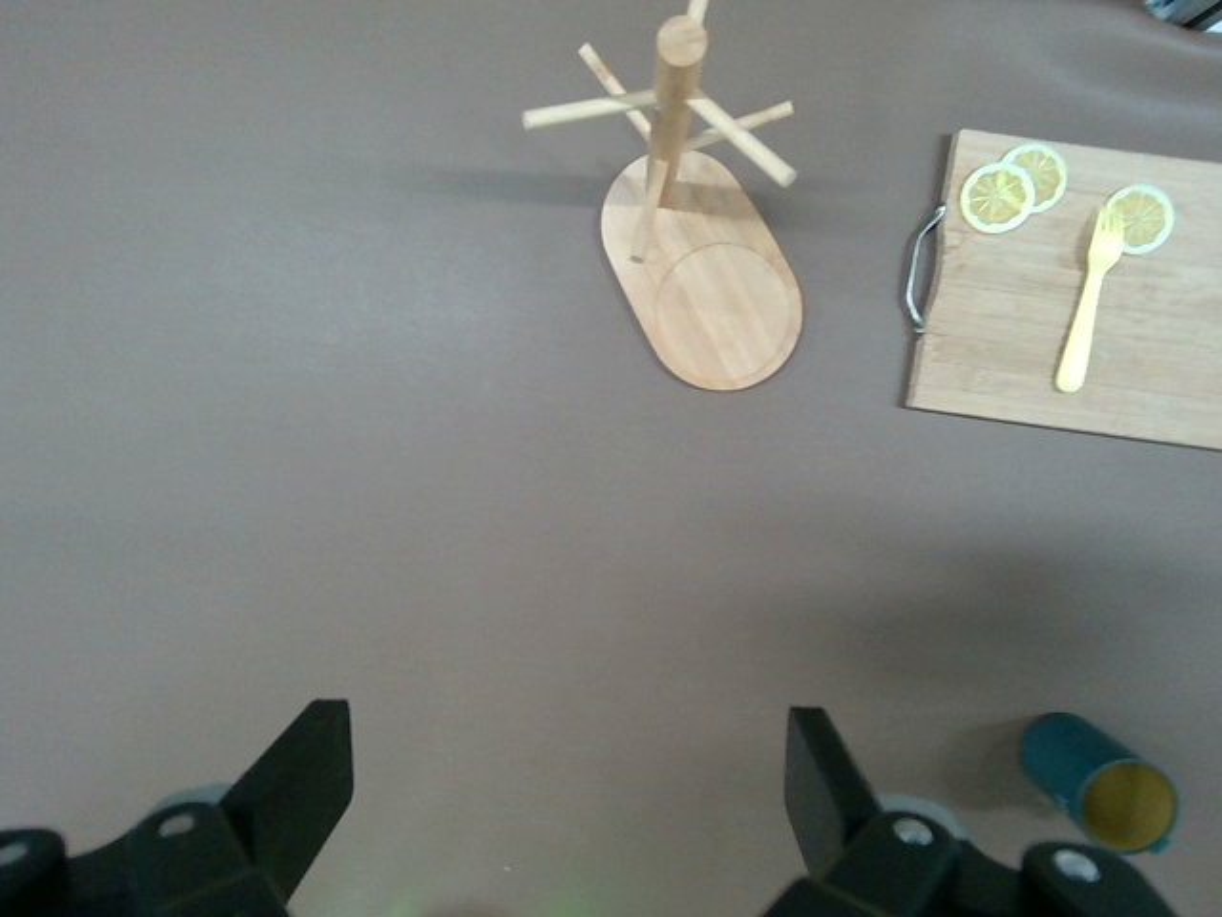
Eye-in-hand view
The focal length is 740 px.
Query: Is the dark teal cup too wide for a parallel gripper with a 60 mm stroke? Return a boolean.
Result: True
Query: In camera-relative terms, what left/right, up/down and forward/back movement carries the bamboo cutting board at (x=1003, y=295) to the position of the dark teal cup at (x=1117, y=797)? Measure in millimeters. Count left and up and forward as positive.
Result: [-101, -436, +0]
